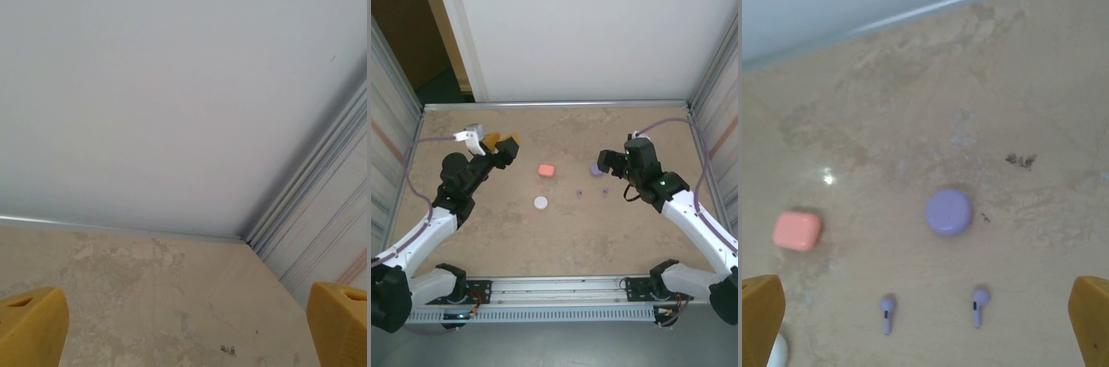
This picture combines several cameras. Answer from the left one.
**Does the back wall located at column 131, row 115 sit beyond the 110 centimeters mark from the camera?
A: Yes B: No**
B

**Would you say the spot at column 194, row 6 is behind the spot at column 184, row 243, depth-wise, from the camera's view?
A: No B: Yes**
A

**Judge whether the spot at column 144, row 186 lies more than 35 centimeters away from the camera.
A: No B: Yes**
B

